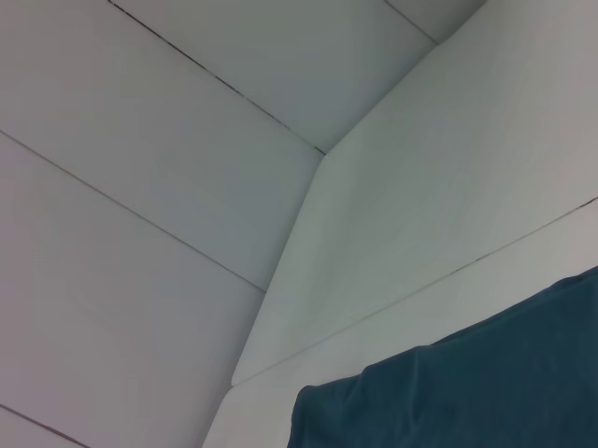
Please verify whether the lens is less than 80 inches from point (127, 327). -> yes
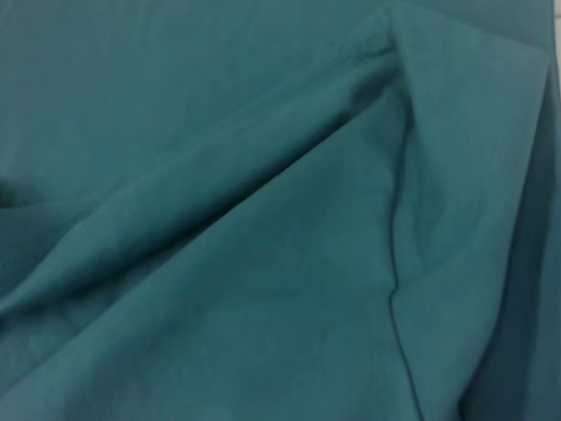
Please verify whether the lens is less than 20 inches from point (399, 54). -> yes
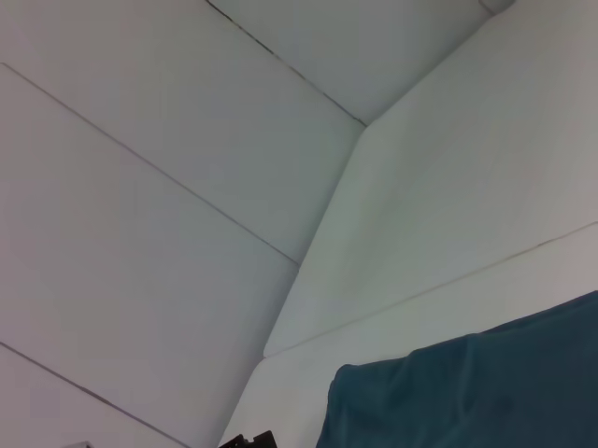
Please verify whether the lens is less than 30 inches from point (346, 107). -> no
